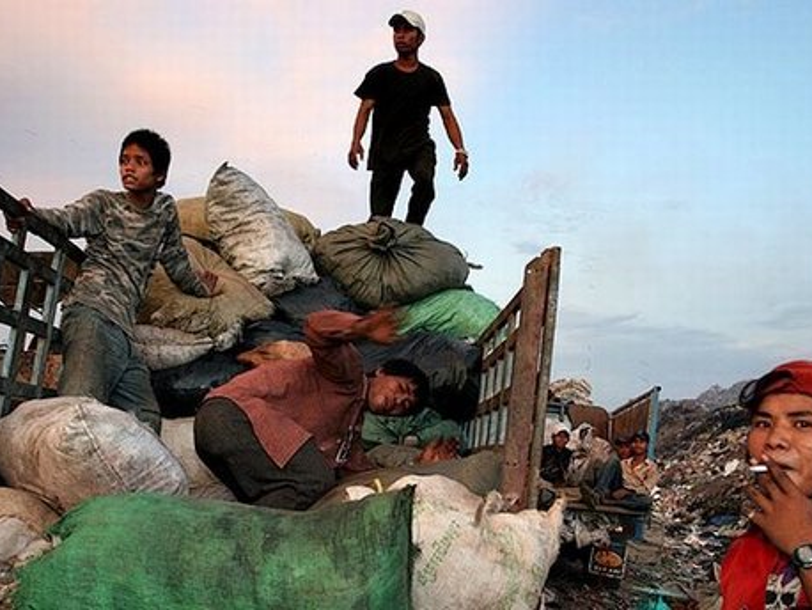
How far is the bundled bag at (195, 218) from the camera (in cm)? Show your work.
Edges: (195, 196), (202, 241)
Actual span ≈ 22.8 cm
Span in the image = √((202 - 195)² + (241 - 196)²) = 46 px
Focal length ≈ 900 px
Distance from the camera = focal length × actual span / span in the image = 900 × 22.8 / 46 = 446.1 cm
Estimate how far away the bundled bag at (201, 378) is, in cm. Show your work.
Edges: (156, 398), (248, 367)
Actual span ≈ 38.7 cm
Span in the image = √((248 - 156)² + (398 - 367)²) = 97 px
Distance from the camera = focal length × actual span / span in the image = 900 × 38.7 / 97 = 359.1 cm
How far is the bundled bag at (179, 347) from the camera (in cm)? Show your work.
Edges: (134, 332), (215, 346)
Actual span ≈ 32.8 cm
Span in the image = √((215 - 134)² + (346 - 332)²) = 82 px
Distance from the camera = focal length × actual span / span in the image = 900 × 32.8 / 82 = 360.0 cm
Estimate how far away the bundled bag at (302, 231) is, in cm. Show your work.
Edges: (283, 208), (314, 245)
Actual span ≈ 26.0 cm
Span in the image = √((314 - 283)² + (245 - 208)²) = 48 px
Distance from the camera = focal length × actual span / span in the image = 900 × 26.0 / 48 = 487.5 cm
